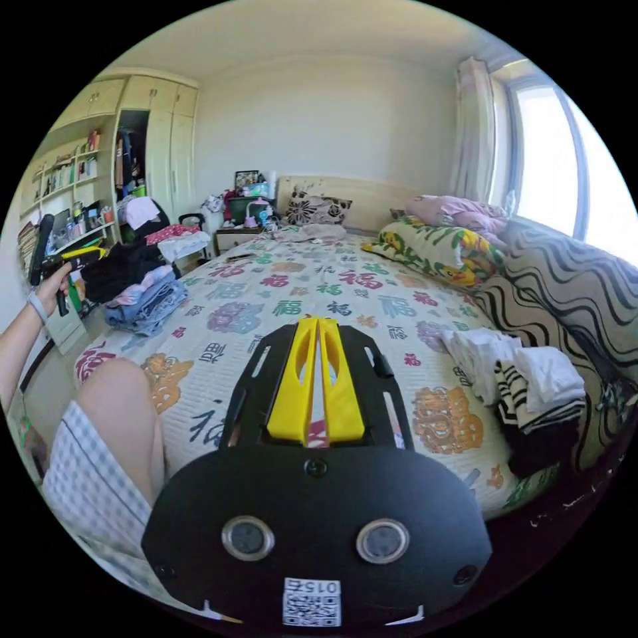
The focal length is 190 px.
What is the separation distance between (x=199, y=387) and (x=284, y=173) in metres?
2.171

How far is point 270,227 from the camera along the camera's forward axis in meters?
1.526

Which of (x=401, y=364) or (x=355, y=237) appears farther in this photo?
(x=355, y=237)

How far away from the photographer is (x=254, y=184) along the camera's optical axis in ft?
4.968

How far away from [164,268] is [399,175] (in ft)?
6.814

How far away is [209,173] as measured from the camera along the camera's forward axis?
65.15 inches

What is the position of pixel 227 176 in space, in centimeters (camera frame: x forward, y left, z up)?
(167.0, 110.6, 175.1)

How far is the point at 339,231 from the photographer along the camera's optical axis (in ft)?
4.760

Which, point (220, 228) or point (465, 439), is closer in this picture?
point (465, 439)

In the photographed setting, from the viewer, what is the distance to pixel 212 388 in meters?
0.324

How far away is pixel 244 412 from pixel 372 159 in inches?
87.27

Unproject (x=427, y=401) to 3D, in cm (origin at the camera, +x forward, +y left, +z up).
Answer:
(32.3, -21.7, -15.8)

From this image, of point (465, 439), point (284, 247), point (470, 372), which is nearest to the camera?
point (465, 439)

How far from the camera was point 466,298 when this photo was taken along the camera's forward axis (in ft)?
2.506

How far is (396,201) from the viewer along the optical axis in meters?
1.549

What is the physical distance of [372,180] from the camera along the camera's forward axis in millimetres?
1516

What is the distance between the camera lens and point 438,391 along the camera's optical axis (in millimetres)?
342

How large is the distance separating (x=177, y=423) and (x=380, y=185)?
216.8 centimetres

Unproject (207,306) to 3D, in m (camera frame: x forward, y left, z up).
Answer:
(0.552, 0.371, 0.057)

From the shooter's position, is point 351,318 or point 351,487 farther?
point 351,318

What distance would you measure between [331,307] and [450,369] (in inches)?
15.03

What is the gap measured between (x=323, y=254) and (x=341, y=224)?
79.5 cm

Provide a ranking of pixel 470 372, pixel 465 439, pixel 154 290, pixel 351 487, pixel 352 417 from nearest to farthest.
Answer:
1. pixel 351 487
2. pixel 352 417
3. pixel 465 439
4. pixel 470 372
5. pixel 154 290
